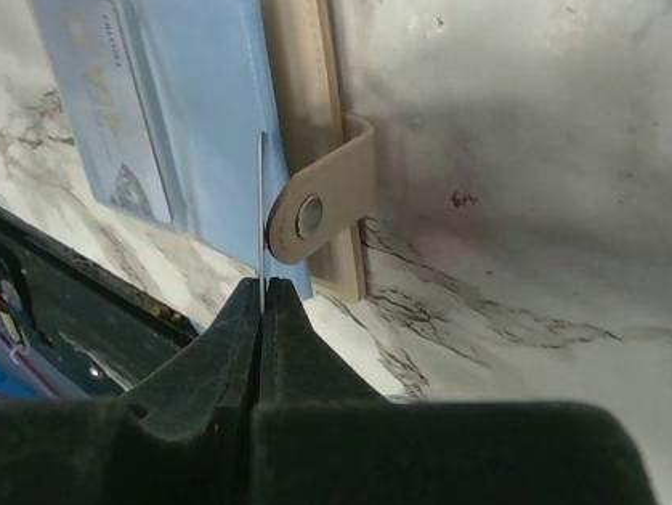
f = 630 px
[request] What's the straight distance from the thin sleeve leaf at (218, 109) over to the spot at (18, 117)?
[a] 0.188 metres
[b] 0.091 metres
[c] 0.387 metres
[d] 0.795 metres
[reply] [a] 0.188 metres
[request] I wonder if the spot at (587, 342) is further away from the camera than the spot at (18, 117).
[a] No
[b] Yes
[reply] [a] No
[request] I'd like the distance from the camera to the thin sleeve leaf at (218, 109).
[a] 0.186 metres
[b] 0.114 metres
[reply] [a] 0.186 metres
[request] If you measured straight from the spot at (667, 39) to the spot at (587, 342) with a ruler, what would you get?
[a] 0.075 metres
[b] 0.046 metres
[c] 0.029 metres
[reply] [a] 0.075 metres
